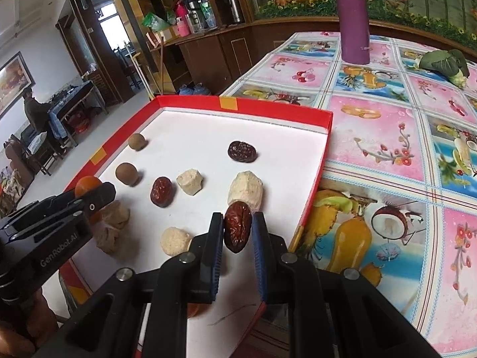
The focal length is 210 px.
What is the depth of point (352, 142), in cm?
19.2
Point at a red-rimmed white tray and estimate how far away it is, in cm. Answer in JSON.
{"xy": [189, 131], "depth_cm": 25.6}
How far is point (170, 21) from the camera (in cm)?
151.2
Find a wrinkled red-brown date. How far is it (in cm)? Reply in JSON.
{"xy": [237, 219], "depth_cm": 11.7}
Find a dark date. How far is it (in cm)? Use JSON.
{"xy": [161, 195], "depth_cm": 17.4}
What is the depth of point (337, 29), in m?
0.897
